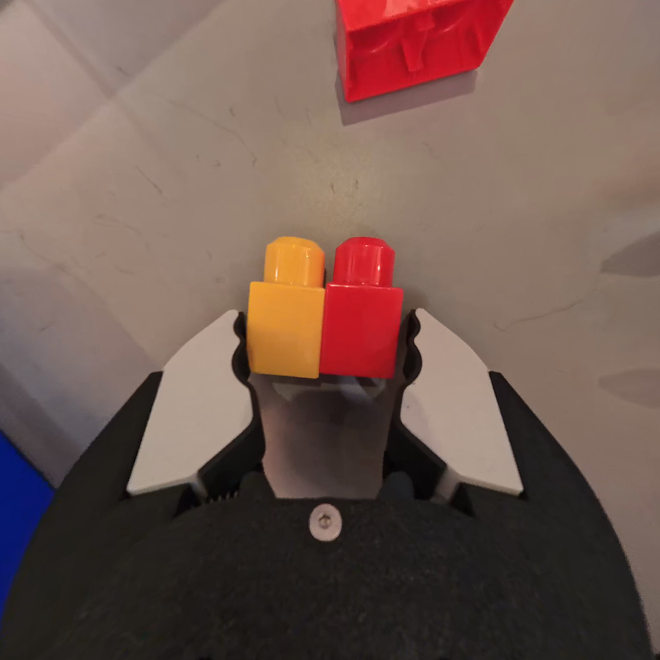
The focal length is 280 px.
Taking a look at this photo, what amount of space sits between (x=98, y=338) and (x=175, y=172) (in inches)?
3.78

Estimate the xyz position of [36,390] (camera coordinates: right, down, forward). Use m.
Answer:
(-0.160, 0.033, 0.151)

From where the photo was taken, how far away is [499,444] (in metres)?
0.066

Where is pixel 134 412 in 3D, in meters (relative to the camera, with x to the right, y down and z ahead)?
(-0.052, 0.022, 0.074)

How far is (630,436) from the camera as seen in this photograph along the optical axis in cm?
14.7

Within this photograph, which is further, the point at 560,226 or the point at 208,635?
the point at 560,226

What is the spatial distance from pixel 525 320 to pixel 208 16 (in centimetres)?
21.3

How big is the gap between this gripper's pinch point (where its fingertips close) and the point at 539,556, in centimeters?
11.3

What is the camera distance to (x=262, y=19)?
5.12 inches

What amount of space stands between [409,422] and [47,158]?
0.678 feet

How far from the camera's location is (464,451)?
6.4 centimetres

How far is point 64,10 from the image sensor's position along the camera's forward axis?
131 mm

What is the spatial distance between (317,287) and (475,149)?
104 millimetres

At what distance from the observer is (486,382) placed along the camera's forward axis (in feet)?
0.274

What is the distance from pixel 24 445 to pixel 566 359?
29.7 cm

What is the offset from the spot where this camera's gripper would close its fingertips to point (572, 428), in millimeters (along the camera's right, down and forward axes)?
(130, 62, 4)

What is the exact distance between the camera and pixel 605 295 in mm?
140

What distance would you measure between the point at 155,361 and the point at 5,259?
92mm

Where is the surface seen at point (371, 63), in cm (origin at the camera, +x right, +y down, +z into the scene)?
(1.9, -12.2, 12.7)

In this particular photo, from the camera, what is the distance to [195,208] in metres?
0.140

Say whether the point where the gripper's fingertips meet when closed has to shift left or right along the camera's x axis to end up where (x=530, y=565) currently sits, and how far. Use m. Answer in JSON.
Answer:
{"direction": "right", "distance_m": 0.033}

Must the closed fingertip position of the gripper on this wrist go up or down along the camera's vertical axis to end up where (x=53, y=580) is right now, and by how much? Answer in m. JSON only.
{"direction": "down", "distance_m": 0.051}

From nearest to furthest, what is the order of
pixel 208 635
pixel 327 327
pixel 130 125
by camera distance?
pixel 208 635 → pixel 327 327 → pixel 130 125

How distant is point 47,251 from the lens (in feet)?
0.470

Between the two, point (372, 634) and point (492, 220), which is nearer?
point (372, 634)

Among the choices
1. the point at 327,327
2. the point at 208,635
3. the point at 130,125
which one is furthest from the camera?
the point at 130,125
